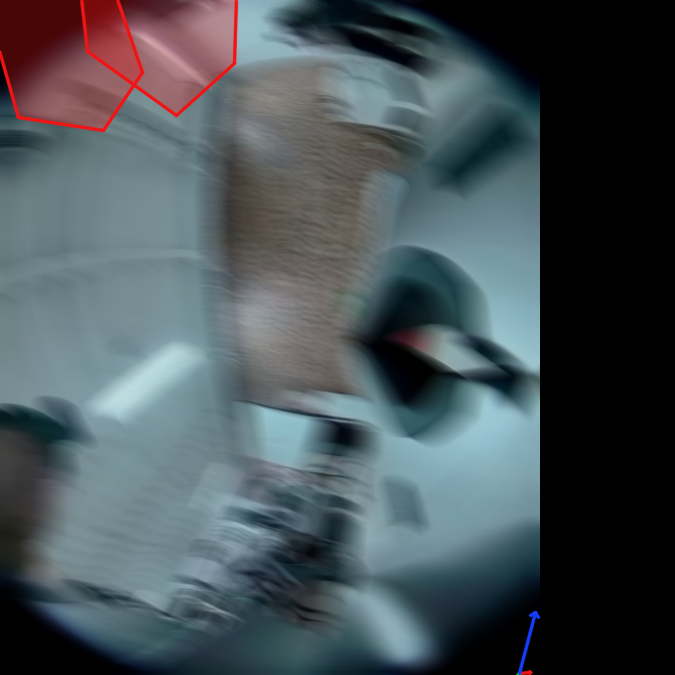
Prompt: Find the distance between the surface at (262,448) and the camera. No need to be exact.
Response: roughly 2.2 metres

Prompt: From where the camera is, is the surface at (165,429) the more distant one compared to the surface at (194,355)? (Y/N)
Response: N

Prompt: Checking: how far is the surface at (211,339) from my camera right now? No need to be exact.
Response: roughly 2.7 metres

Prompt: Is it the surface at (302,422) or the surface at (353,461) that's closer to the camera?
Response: the surface at (302,422)

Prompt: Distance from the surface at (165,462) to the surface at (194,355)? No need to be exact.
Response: roughly 2.0 metres

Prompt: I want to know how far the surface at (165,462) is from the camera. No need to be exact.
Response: roughly 2.0 metres

